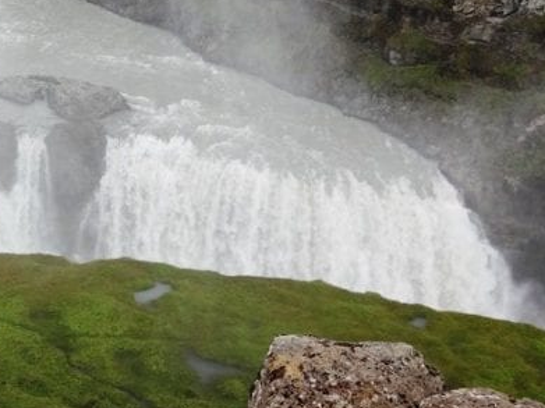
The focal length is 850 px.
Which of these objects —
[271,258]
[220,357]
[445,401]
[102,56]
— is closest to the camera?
[445,401]

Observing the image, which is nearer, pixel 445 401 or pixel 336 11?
pixel 445 401

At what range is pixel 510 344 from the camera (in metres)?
34.1

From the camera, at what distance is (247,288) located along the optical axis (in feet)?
112

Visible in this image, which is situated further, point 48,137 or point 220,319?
point 48,137

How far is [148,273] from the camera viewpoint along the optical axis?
3408 centimetres

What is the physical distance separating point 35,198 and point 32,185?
2.00 ft

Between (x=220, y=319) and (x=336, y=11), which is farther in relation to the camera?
(x=336, y=11)

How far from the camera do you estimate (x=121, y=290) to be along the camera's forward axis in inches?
1281

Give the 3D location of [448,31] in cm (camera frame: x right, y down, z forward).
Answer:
(1003, -1005, 5052)

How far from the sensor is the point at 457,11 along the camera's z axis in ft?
164

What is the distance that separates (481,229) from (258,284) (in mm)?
14457

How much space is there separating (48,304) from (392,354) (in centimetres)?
1723

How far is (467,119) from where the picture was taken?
47.7 metres

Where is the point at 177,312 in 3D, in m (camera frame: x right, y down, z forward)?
(-3.56, 4.03, 31.77)

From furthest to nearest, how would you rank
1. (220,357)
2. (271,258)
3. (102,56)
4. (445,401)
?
1. (102,56)
2. (271,258)
3. (220,357)
4. (445,401)

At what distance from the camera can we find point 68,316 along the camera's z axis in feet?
99.4

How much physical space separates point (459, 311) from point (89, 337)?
18368mm

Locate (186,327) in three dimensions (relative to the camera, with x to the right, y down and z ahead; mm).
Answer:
(-3170, 4483, 31026)

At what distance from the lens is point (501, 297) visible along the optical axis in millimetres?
42742

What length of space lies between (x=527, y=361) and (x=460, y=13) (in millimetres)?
23633

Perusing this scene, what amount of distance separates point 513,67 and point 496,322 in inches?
698

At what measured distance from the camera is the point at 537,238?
43.6 m
